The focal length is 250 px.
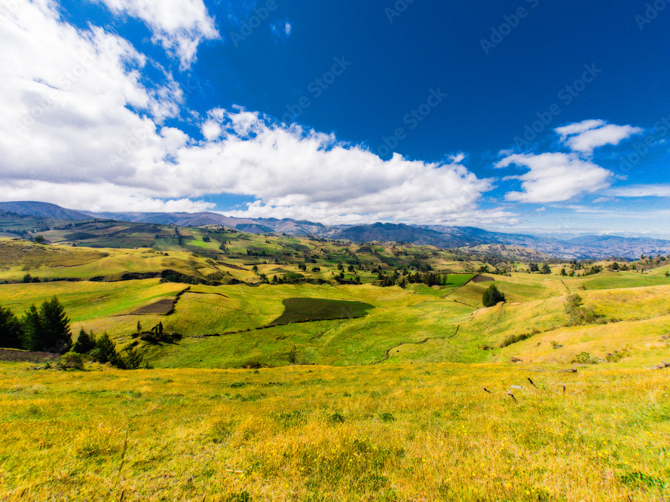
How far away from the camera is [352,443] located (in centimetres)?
915

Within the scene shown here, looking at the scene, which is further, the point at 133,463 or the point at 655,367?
the point at 655,367

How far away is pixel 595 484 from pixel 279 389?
22.7 meters

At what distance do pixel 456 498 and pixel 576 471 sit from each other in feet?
11.8

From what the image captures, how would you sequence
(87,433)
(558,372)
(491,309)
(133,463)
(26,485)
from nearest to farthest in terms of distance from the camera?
(26,485), (133,463), (87,433), (558,372), (491,309)

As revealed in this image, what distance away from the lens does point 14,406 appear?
13979mm

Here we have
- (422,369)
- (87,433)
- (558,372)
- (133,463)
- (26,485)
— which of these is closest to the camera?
(26,485)

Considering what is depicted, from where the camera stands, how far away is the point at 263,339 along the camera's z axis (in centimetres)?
6883

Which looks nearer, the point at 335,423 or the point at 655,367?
the point at 335,423

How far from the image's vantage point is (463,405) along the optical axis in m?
13.8

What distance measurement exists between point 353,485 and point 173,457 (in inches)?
249

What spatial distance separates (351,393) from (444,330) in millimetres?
50863

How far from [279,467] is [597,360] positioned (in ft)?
111

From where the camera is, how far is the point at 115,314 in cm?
8372

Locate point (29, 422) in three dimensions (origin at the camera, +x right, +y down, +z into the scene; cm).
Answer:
(-1264, 729, 1131)

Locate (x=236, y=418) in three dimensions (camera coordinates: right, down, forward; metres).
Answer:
(-4.78, 8.42, 12.70)

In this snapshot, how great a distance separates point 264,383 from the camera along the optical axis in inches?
1065

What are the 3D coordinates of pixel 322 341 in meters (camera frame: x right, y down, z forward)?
(-2.87, 25.23, 68.07)

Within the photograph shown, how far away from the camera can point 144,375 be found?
2866 centimetres

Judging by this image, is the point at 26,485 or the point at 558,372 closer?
the point at 26,485

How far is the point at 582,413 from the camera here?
32.8ft

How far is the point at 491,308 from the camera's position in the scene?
6508cm

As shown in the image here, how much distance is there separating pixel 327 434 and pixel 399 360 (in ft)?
142
